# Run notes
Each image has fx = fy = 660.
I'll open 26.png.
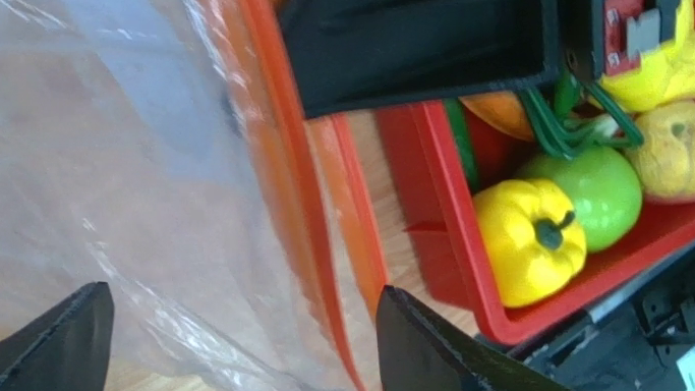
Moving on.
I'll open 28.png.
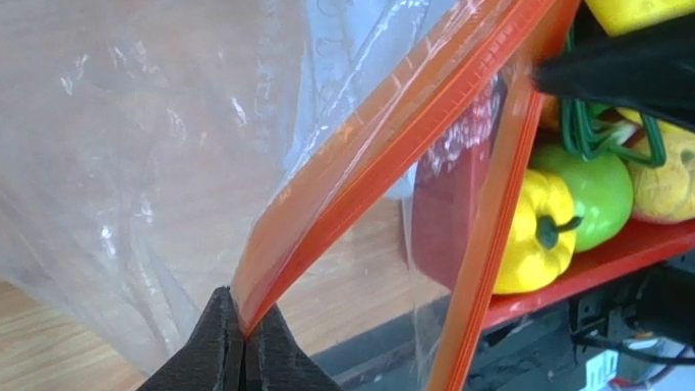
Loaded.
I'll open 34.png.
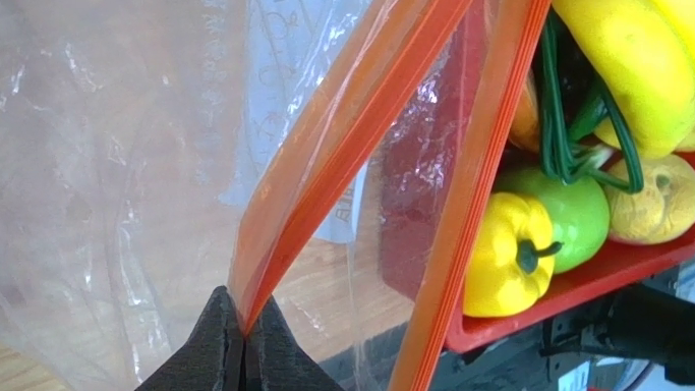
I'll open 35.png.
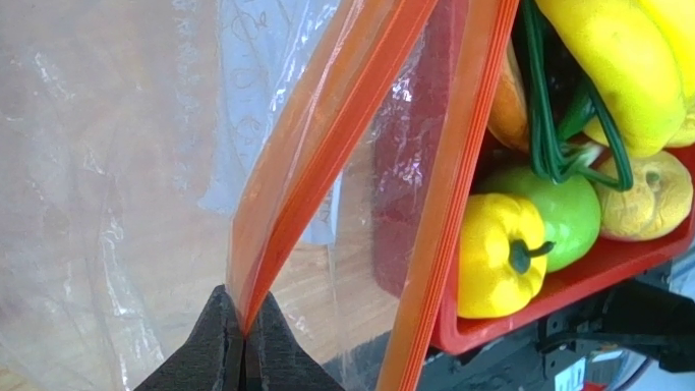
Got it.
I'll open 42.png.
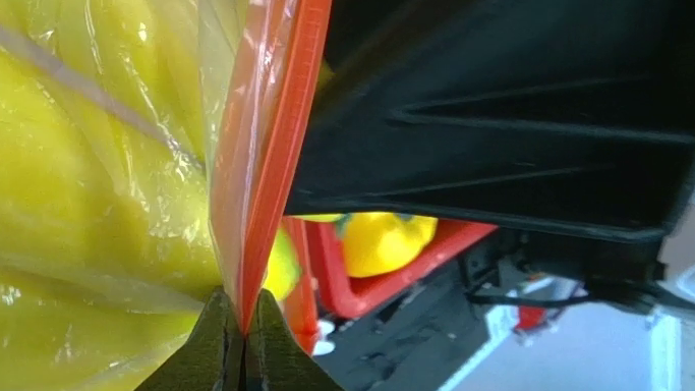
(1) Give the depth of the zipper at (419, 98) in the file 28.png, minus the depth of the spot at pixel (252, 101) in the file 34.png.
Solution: -23.7 cm
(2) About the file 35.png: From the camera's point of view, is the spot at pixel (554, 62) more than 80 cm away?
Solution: Nope
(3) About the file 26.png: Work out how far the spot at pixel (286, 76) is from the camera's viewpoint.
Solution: 16.0 cm
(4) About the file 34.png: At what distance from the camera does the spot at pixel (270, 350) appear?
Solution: 10.4 cm
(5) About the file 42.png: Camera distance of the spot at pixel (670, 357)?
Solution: 97.4 cm
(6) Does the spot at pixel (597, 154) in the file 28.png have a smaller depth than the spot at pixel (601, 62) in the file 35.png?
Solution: Nope
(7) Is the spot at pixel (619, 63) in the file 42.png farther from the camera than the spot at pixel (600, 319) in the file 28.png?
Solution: Nope
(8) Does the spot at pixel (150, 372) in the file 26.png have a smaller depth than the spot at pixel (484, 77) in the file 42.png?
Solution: Nope
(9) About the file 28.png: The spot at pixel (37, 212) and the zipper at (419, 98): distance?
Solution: 24.5 cm
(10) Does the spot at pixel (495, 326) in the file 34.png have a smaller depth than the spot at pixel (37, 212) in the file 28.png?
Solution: Nope
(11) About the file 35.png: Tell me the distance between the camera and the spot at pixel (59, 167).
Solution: 30.0 cm
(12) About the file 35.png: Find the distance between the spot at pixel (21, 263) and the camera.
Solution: 29.7 cm
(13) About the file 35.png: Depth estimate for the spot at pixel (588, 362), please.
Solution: 66.5 cm
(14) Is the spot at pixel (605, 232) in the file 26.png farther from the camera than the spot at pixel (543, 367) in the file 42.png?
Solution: Nope
